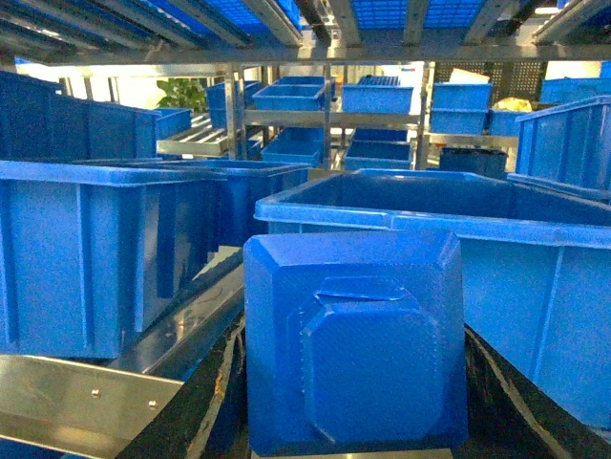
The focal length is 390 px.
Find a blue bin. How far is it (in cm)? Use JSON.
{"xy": [355, 325], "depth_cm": 6.7}
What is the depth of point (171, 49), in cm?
114.5
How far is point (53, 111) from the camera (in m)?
0.88
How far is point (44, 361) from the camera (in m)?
0.35
